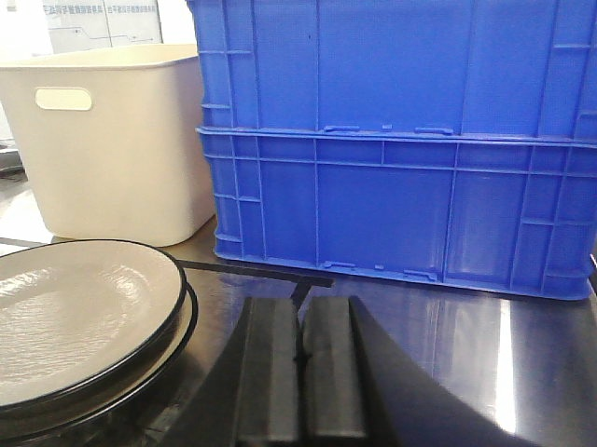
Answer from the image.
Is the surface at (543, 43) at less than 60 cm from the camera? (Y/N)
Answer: Y.
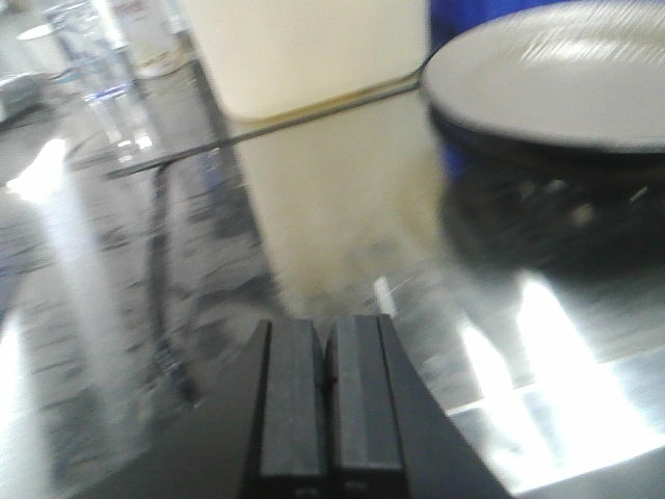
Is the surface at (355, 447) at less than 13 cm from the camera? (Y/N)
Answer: Y.
